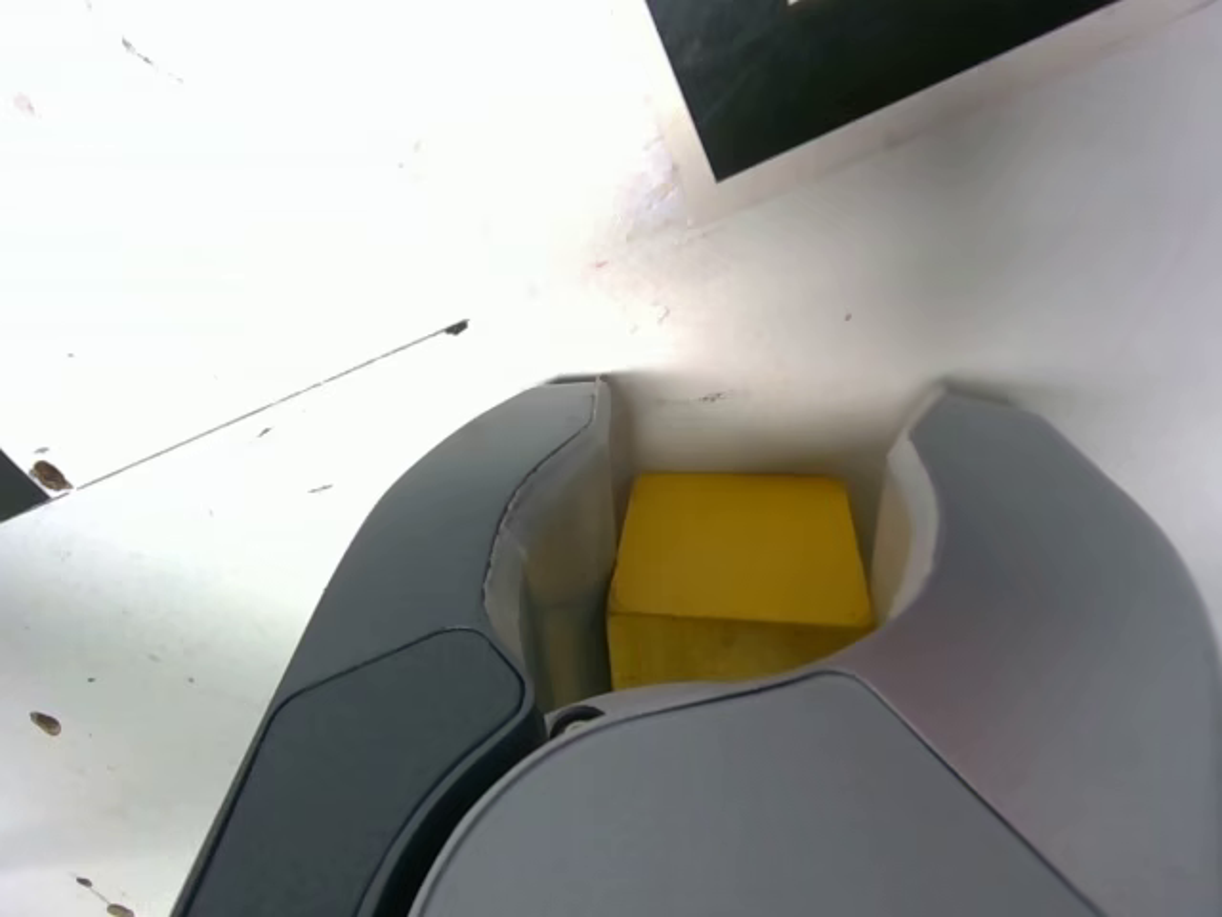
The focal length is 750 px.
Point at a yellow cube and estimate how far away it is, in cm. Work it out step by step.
Pixel: (739, 581)
Edges: (611, 583), (860, 561)
Size in pixels = sqrt((860 - 611)**2 + (583 - 561)**2) = 250 px
True size ~ 4.0 cm
Distance from the camera = focal length * true size / size in pixels = 750 * 4.0 / 250 = 12.0 cm
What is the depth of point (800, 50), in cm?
10.6
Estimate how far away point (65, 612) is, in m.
0.198
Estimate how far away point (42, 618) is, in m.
0.201
